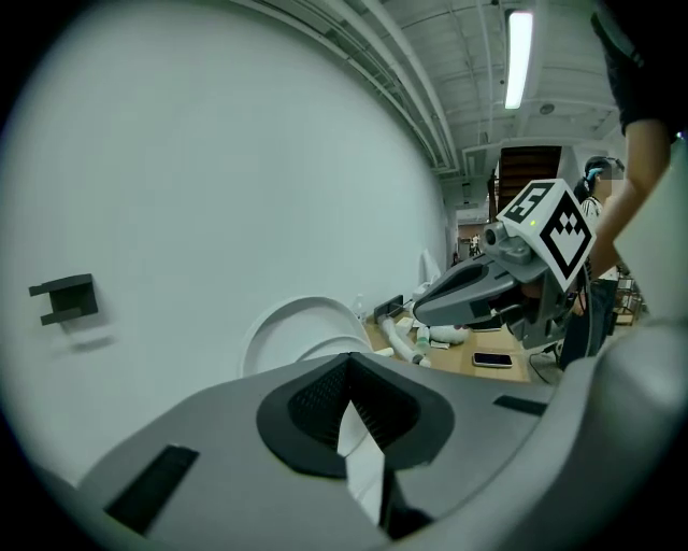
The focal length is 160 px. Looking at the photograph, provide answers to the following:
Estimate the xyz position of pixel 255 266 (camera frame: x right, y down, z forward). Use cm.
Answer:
(-30.8, -2.2, 50.8)

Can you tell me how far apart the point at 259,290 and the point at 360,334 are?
14.42 inches

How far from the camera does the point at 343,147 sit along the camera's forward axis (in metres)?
0.812

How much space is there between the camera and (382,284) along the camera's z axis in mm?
1150

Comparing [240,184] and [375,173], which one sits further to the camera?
[375,173]

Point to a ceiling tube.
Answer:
[517, 60]

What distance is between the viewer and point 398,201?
136.2 cm

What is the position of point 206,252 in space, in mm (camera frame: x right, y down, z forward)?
(-410, -61, 392)

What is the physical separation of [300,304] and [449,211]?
16.431 feet

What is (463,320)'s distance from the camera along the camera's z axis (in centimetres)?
13.3

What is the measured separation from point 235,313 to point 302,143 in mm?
750

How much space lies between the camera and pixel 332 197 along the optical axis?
765 mm

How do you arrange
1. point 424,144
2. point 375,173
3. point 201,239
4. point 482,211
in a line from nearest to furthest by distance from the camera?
1. point 201,239
2. point 375,173
3. point 424,144
4. point 482,211

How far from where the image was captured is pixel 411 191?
1658mm

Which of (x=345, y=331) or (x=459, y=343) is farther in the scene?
(x=459, y=343)

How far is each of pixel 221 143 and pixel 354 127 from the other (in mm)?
884

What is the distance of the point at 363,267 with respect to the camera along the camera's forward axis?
3.203 ft

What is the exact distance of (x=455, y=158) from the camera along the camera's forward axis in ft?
7.254
